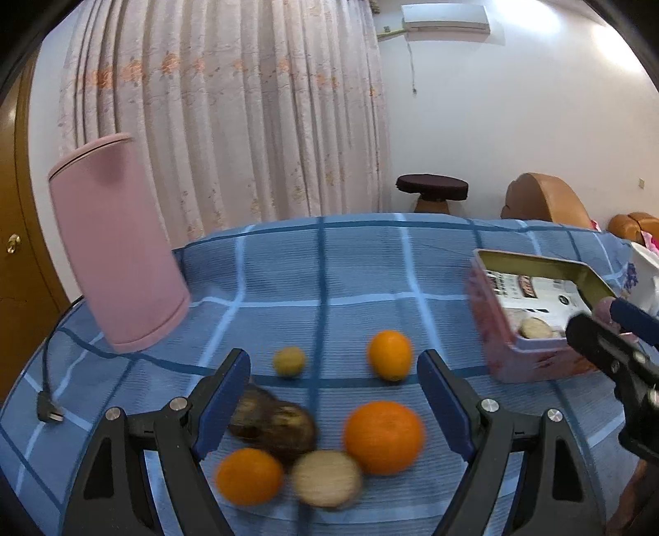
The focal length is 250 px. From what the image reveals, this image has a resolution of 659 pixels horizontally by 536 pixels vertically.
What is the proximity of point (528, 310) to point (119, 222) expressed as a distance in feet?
1.45

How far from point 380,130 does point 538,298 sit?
2280 millimetres

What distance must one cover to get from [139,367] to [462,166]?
263.3 cm

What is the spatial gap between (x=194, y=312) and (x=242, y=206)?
3.082 feet

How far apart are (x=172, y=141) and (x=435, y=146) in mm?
2243

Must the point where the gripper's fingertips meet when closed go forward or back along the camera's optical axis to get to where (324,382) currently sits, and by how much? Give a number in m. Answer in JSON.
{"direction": "forward", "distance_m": 0.057}

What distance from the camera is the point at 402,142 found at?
216.7 cm

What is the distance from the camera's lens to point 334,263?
0.976 feet

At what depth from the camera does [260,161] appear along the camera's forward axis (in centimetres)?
108.9

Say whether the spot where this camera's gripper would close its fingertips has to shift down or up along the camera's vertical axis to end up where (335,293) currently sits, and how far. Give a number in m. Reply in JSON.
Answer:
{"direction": "up", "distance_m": 0.024}

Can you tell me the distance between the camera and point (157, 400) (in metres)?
0.16

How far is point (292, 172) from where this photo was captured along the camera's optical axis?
47.96 inches

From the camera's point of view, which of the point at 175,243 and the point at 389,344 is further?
the point at 175,243

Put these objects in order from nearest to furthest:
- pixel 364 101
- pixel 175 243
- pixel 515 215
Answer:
1. pixel 175 243
2. pixel 515 215
3. pixel 364 101

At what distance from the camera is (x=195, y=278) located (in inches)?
12.62

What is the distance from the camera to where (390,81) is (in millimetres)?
1834

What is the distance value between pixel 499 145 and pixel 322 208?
180.9cm

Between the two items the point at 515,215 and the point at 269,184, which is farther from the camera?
the point at 515,215

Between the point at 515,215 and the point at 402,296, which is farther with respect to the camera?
the point at 515,215

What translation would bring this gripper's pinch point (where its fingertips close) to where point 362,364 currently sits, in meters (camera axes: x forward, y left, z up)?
(0.069, -0.025, -0.031)

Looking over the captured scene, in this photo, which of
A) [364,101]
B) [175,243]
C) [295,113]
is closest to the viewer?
[175,243]

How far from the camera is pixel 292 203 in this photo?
1.30 m

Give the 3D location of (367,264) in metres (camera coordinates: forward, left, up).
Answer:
(0.296, -0.042, 0.023)

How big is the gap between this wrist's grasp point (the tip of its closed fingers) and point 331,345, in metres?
0.09

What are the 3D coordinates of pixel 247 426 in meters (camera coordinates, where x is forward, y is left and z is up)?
(0.131, 0.051, -0.087)

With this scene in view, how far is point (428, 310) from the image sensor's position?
24.4 cm

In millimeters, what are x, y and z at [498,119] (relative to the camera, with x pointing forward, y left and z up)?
(1570, -1525, 1500)
